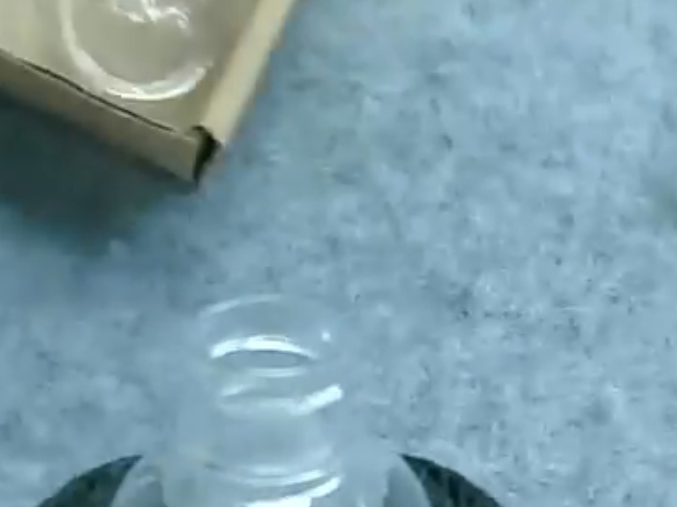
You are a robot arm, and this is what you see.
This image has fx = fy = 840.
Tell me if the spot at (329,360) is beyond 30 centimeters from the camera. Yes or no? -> No
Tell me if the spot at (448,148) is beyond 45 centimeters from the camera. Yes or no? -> No
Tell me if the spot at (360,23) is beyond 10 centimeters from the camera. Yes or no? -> Yes
